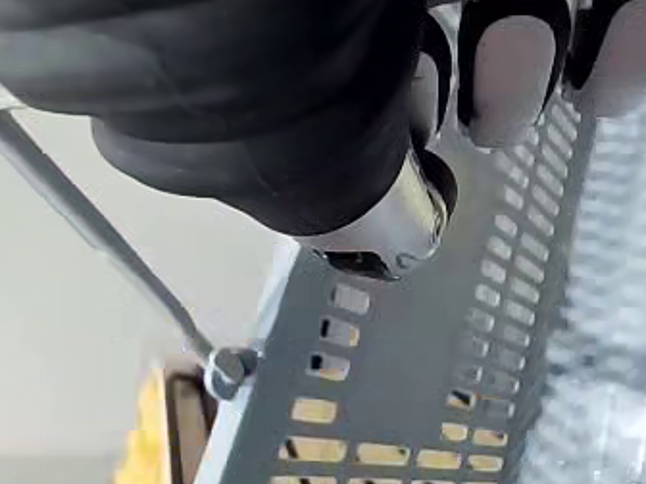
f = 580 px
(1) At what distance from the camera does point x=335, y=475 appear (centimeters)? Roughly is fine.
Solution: Maybe 22 centimeters.
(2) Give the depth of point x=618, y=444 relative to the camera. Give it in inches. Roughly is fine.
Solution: It's roughly 10 inches from the lens.
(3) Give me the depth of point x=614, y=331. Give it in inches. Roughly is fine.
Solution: It's about 11 inches away.
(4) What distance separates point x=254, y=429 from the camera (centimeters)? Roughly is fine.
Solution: Somewhere near 20 centimeters.
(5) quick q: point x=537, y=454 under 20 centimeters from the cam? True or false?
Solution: false
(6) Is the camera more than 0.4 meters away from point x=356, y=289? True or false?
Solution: false
